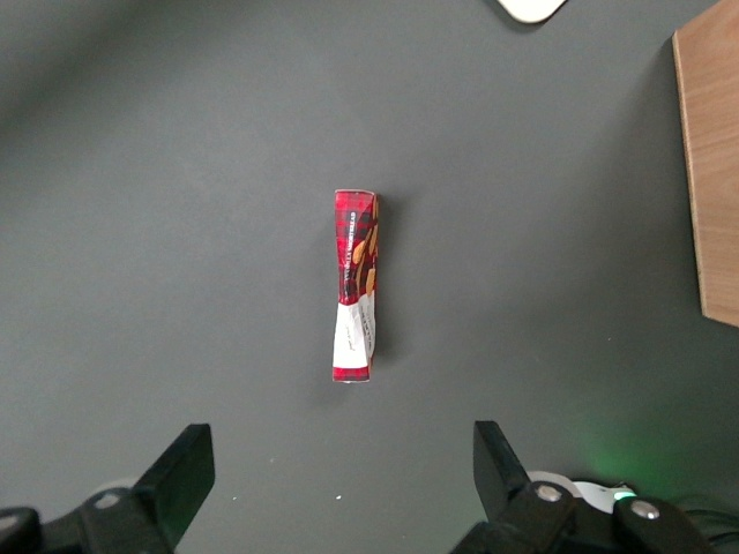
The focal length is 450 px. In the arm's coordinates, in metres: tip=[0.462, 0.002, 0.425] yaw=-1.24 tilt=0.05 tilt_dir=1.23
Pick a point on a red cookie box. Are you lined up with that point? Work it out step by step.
Red cookie box: pixel (353, 287)
Where the gripper would land: (374, 280)
Offset right in the image ≈ -0.021 m
Offset up in the image ≈ 0.004 m
Image right, in the arm's axes = (cos(yaw), sin(yaw)) = (cos(-1.24), sin(-1.24)) = (0.325, -0.946)
Image up, in the arm's axes = (-sin(yaw), cos(yaw)) = (0.946, 0.325)
Move = offset right · image right + offset up · image up = -0.021 · (0.325, -0.946) + 0.004 · (0.946, 0.325) = (-0.003, 0.021) m
Goal = tip + move = (0.462, 0.002) + (-0.003, 0.021) = (0.459, 0.023) m
Length of the move = √((-0.003)² + 0.021²) = 0.021 m
Lined up (within 0.02 m)? 0.021 ≥ 0.02, so no
